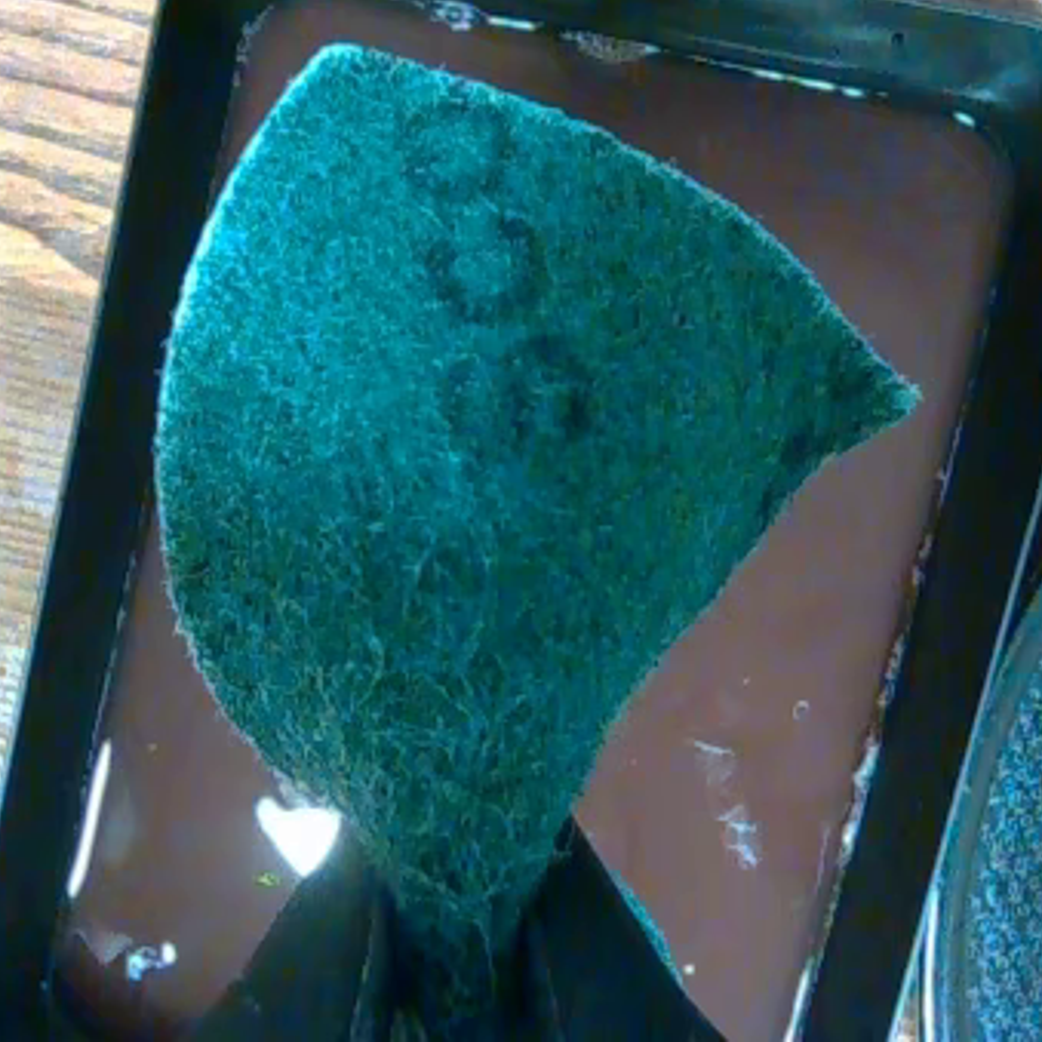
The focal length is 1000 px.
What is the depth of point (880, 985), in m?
0.20
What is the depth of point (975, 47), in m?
0.19
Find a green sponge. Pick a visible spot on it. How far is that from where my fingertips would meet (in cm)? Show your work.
Where the fingertips would meet: pixel (447, 843), depth ≈ 9.5 cm
Green sponge: pixel (521, 379), depth ≈ 7.5 cm
Ahead = object depth - fingertip depth = 7.5 - 9.5 = -2.0 cm
Right of the fingertips ≈ 0.6 cm
Down from the fingertips ≈ -4.2 cm
Distance = √(ahead² + right² + down²) = √((-2.0)² + 0.6² + (-4.2)²) = 4.7 cm
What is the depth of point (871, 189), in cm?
21.6
